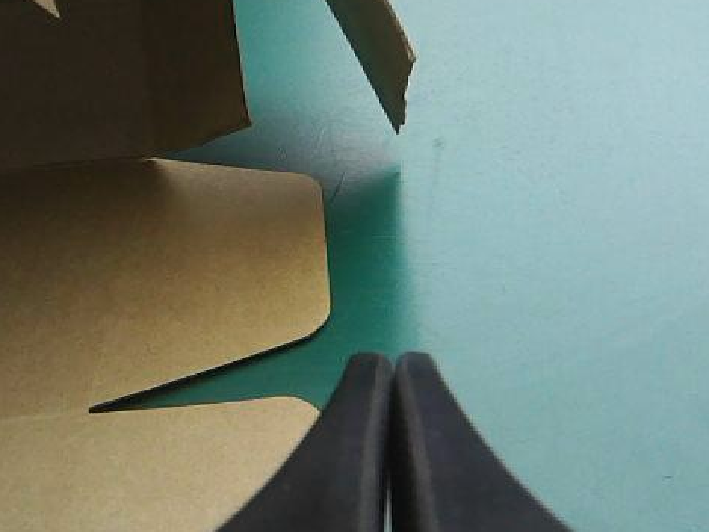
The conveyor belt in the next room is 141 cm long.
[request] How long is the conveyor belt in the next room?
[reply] The conveyor belt in the next room is 141 cm long.
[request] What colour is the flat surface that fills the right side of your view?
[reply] Teal green
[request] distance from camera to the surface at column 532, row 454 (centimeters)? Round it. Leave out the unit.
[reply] 29
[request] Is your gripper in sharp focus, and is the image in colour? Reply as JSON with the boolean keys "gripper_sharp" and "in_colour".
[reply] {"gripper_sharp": false, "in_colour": true}
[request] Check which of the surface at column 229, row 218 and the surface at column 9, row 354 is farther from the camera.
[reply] surface at column 229, row 218
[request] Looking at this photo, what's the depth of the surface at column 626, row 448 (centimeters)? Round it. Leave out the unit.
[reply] 29
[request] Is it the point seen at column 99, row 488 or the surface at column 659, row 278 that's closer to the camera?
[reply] point seen at column 99, row 488
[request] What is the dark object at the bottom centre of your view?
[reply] It is my gripper, with its two fingers close together.
